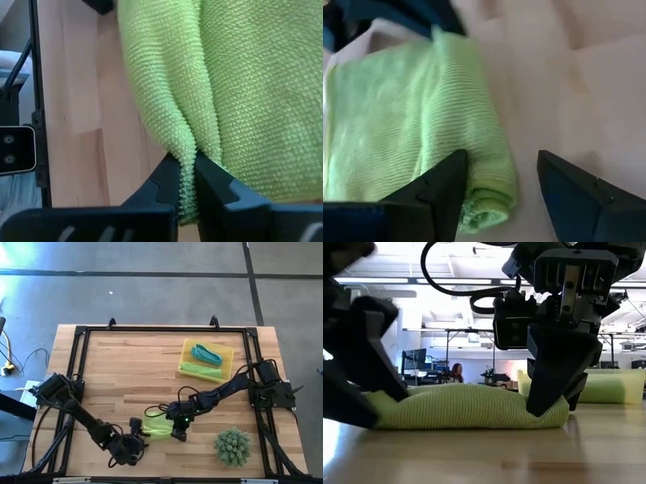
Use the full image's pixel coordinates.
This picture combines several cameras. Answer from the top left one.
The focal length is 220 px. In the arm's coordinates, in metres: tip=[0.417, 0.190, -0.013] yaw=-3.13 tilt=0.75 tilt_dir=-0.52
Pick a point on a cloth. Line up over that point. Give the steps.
Cloth: at (186, 151)
Where the gripper would land: (187, 160)
Offset right in the image ≈ 0.008 m
Offset up in the image ≈ 0.007 m
Image right, in the arm's axes = (cos(yaw), sin(yaw)) = (cos(-3.13), sin(-3.13)) = (-1.000, -0.012)
Image up, in the arm's axes = (-sin(yaw), cos(yaw)) = (0.012, -1.000)
Move = offset right · image right + offset up · image up = 0.008 · (-1.000, -0.012) + 0.007 · (0.012, -1.000) = (-0.008, -0.007) m
Goal = tip + move = (0.417, 0.190) + (-0.008, -0.007) = (0.409, 0.183) m
Distance to move = √((-0.008)² + (-0.007)²) = 0.011 m
Already lined up (within 0.02 m)? 0.011 < 0.02, so yes
